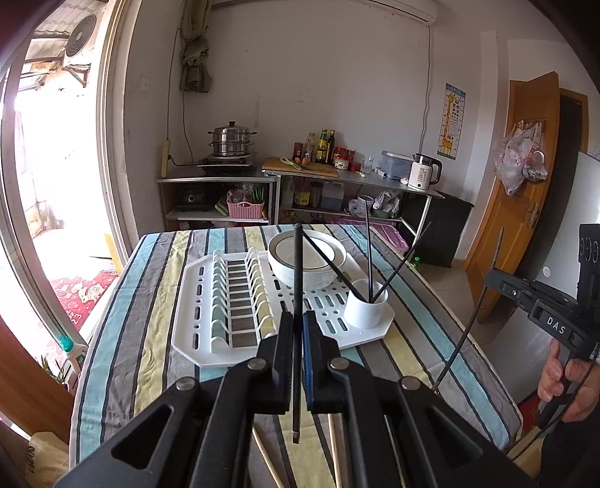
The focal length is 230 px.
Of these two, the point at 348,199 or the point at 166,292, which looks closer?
the point at 166,292

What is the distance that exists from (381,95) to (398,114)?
198mm

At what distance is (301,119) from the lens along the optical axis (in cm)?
143.6

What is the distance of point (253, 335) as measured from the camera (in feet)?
1.161

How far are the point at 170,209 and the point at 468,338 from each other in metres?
1.627

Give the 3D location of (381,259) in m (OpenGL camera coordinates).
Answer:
(0.232, -0.002, -0.597)

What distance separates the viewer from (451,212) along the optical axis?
1.639 metres

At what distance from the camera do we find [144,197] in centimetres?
105.0

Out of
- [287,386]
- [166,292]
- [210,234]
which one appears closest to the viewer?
[287,386]

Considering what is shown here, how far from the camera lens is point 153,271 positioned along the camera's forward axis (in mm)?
460

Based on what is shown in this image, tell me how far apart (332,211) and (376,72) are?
1.171m

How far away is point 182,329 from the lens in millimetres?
334

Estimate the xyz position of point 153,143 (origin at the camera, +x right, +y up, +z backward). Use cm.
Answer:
(-80.7, 64.6, -100.4)

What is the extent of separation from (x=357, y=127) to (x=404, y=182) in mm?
537

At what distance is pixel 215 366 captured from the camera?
0.287 metres

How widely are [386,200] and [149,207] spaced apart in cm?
162.2

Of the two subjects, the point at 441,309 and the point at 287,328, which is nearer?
the point at 287,328

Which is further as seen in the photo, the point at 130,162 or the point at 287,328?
the point at 130,162

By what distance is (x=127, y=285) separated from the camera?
412mm

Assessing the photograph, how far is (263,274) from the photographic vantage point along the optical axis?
0.468 meters

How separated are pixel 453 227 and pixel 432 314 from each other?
174.7 centimetres

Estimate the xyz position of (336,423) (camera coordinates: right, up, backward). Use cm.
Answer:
(5.2, -21.7, -24.4)

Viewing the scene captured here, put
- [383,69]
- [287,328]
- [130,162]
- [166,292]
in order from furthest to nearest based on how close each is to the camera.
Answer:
[383,69] → [130,162] → [166,292] → [287,328]
